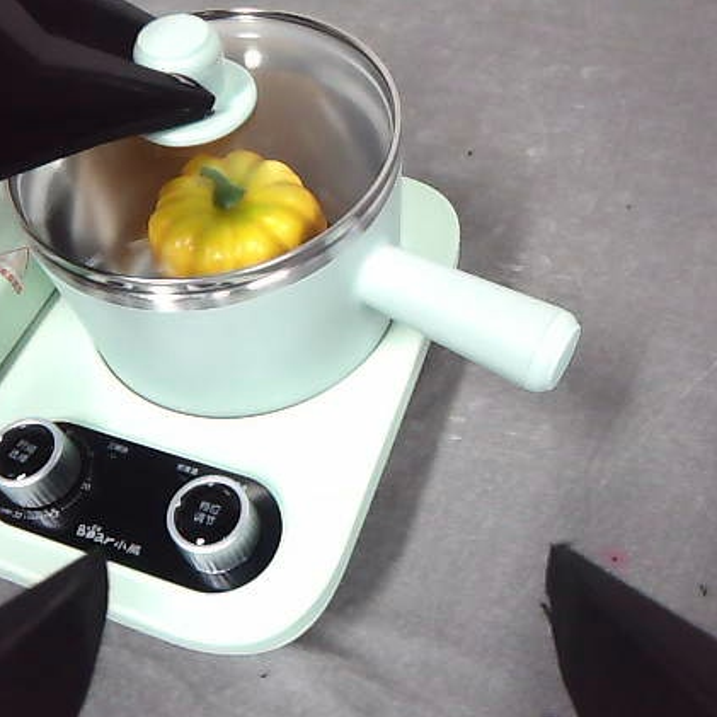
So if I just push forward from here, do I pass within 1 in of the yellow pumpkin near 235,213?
No.
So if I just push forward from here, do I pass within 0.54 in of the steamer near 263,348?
No.
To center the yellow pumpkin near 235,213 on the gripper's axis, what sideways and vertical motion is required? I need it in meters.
Left: 0.040 m / up: 0.022 m.
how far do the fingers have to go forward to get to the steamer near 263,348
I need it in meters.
0.181 m.
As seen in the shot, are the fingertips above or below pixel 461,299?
Below.
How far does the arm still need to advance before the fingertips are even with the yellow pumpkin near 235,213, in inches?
9.4 in.
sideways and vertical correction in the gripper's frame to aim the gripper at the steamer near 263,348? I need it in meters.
Left: 0.025 m / down: 0.021 m.
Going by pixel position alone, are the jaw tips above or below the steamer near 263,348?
Below.
